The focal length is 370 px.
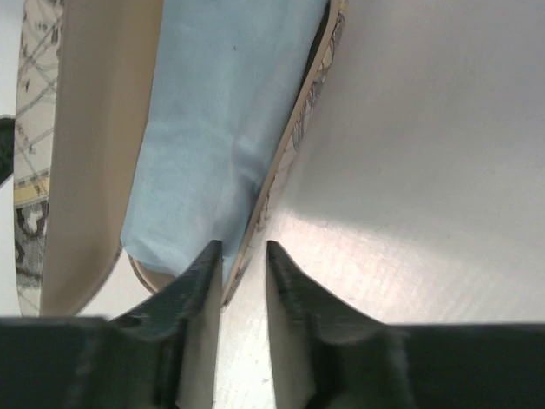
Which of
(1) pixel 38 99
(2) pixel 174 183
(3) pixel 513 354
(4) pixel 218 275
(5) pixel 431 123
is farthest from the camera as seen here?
(2) pixel 174 183

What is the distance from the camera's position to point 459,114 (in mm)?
132

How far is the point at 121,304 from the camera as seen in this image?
0.224 metres

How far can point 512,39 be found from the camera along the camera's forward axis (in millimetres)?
121

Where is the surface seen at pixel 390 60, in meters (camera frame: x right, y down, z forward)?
(0.041, -0.050, 0.133)

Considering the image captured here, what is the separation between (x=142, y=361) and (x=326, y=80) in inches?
4.85

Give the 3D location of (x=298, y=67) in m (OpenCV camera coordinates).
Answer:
(0.009, -0.048, 0.131)

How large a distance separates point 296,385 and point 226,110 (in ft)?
0.350

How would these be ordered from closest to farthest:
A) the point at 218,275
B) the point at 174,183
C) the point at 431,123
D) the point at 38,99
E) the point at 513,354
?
the point at 513,354, the point at 38,99, the point at 218,275, the point at 431,123, the point at 174,183

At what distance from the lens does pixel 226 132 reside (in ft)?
0.478

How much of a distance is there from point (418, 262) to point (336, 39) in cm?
9.3

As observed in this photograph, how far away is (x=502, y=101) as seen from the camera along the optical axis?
5.01 inches

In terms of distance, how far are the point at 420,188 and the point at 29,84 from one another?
0.432 feet

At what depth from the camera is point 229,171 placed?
0.150 m

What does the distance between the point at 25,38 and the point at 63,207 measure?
1.94 inches

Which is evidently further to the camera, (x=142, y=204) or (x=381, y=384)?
(x=142, y=204)

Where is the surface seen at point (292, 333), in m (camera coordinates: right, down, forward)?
(0.004, 0.023, 0.068)

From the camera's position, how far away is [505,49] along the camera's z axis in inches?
4.81

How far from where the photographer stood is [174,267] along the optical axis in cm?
17.4

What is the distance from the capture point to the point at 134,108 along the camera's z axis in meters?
0.139

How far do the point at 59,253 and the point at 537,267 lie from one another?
170 millimetres

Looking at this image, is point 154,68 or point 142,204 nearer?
point 154,68

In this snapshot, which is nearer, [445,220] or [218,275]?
[218,275]
